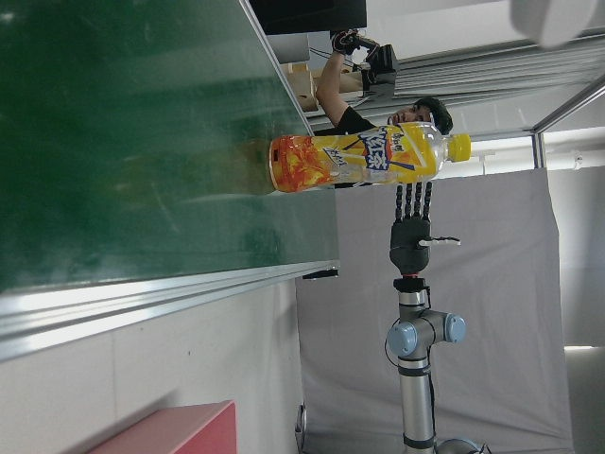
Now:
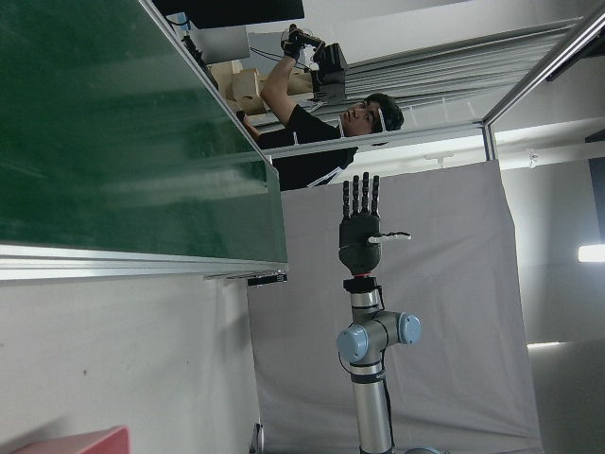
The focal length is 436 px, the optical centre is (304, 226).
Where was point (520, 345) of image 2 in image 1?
[557, 349]
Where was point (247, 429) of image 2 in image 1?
[293, 410]
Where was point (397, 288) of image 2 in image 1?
[439, 288]
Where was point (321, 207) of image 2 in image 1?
[370, 206]
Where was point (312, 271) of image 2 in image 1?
[358, 267]
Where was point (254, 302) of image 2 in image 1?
[302, 292]
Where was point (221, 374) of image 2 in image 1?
[276, 358]
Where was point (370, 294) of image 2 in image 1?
[418, 294]
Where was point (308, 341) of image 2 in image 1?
[352, 332]
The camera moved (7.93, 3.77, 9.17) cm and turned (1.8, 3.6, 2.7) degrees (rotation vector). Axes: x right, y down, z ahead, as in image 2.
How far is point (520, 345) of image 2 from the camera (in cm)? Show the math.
Same point in image 1: (557, 349)
Lens distortion: small
Without the rotation = (557, 349) rotated by (-1.8, -3.6, -2.7) degrees = (529, 348)
Shift in x = 529 − 520 = 9 px, too small to triangulate
Depth ≈ 144.4 cm
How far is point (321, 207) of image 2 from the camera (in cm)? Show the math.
Same point in image 1: (370, 206)
Lens distortion: small
Without the rotation = (370, 206) rotated by (-1.8, -3.6, -2.7) degrees = (341, 217)
Shift in x = 341 − 321 = 20 px
Pixels from centre = 341 − 304 = 37 px
Depth = (focal length × move right − pixels from centre × move ahead) / shift = (436 × 7.93 − 37 × 9.17) / 20 = (3457.48 − 339.29) / 20 = 3118.19 / 20 = 155.9 cm
